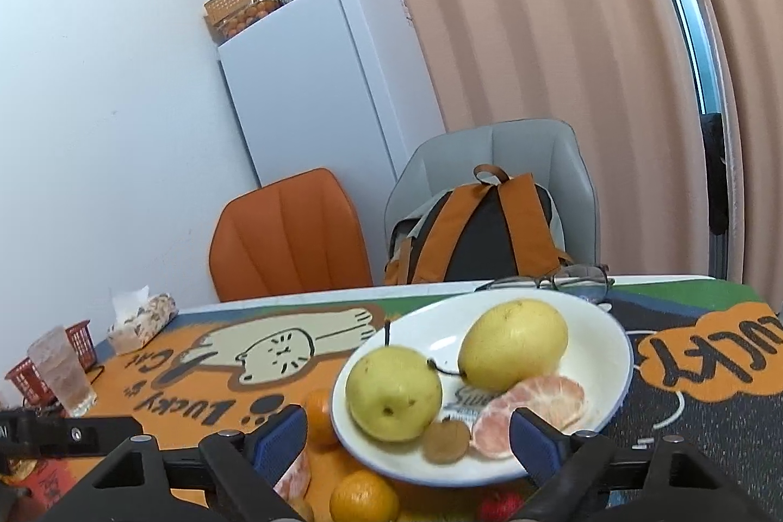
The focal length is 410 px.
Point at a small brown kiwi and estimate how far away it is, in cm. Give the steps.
Location: (443, 440)
Endpoints: (421, 441), (469, 441)
Apparent span = 469 - 421 = 48 px
Actual span ≈ 2.9 cm
Depth = focal length · actual span / apparent span = 410 · 2.9 / 48 = 24.8 cm
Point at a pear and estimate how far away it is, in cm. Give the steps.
Location: (392, 389)
Endpoints: (363, 356), (422, 430)
Apparent span = √((422 - 363)² + (430 - 356)²) = 95 px
Actual span ≈ 5.9 cm
Depth = focal length · actual span / apparent span = 410 · 5.9 / 95 = 25.5 cm
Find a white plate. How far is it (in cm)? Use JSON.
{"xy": [598, 359], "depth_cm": 24.9}
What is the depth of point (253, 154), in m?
1.20
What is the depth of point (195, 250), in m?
1.06
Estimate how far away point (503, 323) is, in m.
0.26
